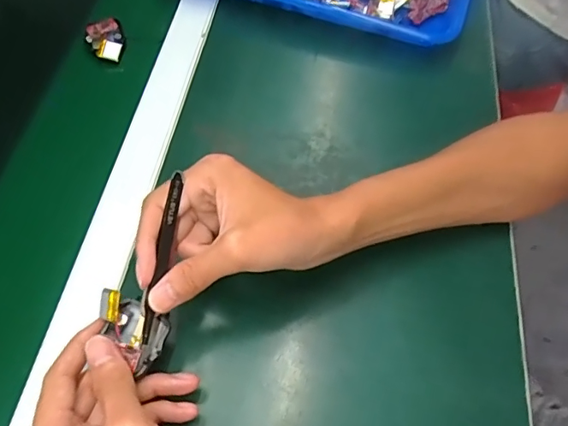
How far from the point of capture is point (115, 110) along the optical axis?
540 mm

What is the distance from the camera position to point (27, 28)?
161.4 centimetres

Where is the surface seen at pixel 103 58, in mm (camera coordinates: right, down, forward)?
(-182, -156, 496)

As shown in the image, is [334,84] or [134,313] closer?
[134,313]

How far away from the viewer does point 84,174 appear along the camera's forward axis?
0.588 meters

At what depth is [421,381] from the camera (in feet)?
1.118

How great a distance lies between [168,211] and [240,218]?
44 millimetres

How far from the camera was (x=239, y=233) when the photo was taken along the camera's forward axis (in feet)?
0.956

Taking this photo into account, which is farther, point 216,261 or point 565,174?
point 565,174

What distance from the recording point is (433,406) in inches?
13.07

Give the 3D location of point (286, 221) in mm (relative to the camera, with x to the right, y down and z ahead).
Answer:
(2, 5, 308)

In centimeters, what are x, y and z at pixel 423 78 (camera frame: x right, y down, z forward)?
(14.3, -13.8, 50.5)

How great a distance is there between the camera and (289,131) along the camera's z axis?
45.1 cm

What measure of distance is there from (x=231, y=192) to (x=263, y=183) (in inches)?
0.96

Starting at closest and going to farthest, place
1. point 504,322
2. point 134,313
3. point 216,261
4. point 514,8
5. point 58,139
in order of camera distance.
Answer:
1. point 216,261
2. point 134,313
3. point 504,322
4. point 58,139
5. point 514,8

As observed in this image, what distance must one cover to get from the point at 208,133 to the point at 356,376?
239 mm

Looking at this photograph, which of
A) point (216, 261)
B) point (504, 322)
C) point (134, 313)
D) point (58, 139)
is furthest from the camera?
point (58, 139)

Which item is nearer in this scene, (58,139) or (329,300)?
(329,300)

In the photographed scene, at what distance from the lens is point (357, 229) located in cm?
32.9

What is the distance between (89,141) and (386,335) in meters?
0.400

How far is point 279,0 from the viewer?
514 mm

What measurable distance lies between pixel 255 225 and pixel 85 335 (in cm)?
12.4

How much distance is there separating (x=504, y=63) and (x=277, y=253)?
681 mm
